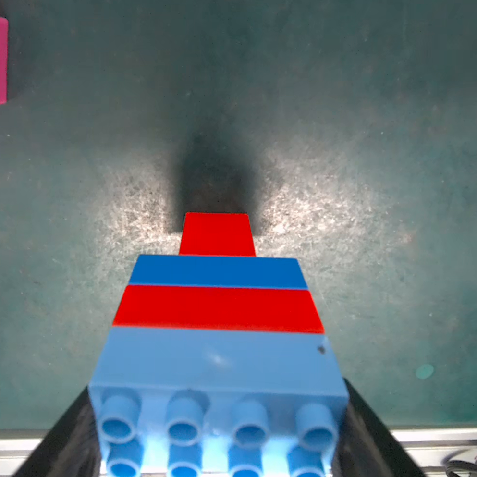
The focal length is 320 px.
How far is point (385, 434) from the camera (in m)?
0.07
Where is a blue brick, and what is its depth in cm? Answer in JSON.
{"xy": [157, 269], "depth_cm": 10.2}
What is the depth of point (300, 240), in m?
0.16
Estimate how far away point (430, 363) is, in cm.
19.5
